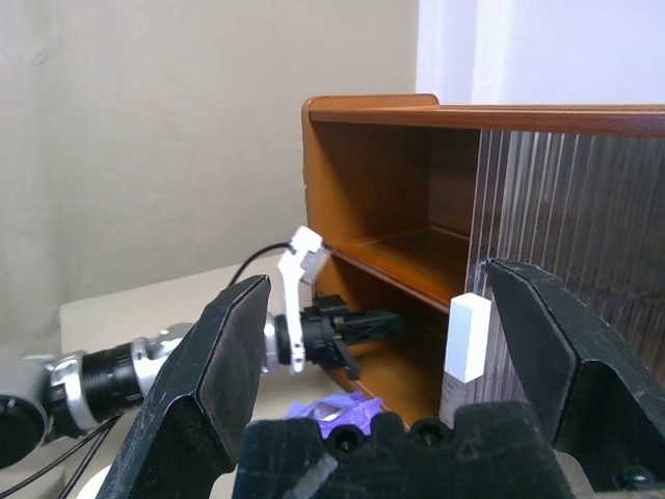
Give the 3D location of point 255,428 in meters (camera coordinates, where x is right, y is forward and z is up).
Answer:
(-0.011, 0.062, -0.027)

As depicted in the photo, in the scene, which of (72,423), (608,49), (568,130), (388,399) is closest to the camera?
(568,130)

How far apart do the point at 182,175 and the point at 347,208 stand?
462mm

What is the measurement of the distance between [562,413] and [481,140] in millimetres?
211

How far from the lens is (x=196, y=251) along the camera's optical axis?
83.9 centimetres

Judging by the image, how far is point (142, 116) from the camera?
722 mm

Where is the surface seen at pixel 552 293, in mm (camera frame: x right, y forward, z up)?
(46, 82, -8)

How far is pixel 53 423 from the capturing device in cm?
28.9

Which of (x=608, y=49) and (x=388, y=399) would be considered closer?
(x=388, y=399)

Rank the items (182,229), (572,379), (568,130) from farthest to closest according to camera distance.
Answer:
(182,229)
(568,130)
(572,379)

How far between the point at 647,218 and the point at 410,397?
0.26 metres

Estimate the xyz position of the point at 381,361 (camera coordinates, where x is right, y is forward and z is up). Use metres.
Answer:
(0.062, 0.458, -0.122)

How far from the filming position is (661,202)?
19.0 centimetres

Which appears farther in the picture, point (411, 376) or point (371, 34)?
point (371, 34)

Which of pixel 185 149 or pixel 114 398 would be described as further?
pixel 185 149

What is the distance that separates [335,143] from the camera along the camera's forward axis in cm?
41.5

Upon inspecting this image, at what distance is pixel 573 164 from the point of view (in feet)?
0.71

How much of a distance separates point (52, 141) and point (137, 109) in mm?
147

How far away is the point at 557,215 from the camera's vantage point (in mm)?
228

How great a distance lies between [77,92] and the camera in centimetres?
66.7

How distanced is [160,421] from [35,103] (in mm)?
778

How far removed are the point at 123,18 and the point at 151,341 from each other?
600 millimetres

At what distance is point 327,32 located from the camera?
827mm
